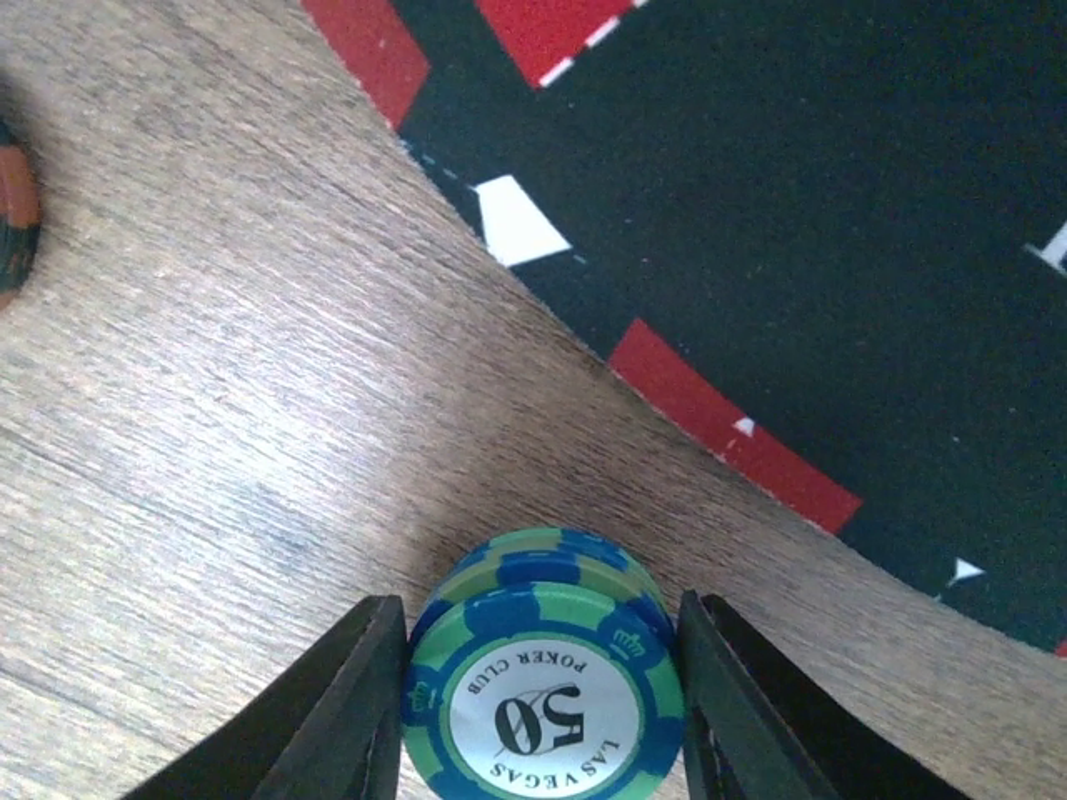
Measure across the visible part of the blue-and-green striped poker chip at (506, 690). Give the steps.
Real span ≈ 3.7 cm
Opposite edges: (405, 690), (681, 690)
Span in the image = 681 − 405 = 276 px
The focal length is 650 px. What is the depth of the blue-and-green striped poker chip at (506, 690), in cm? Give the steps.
Distance from the camera = focal length × real span ÷ span in the image = 650 × 3.7 ÷ 276 = 8.7 cm
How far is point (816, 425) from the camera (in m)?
0.094
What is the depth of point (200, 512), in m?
0.102
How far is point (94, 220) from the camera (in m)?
0.092
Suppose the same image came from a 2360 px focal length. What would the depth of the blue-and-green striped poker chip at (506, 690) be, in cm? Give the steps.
Distance from the camera = focal length × real span ÷ span in the image = 2360 × 3.7 ÷ 276 = 31.6 cm
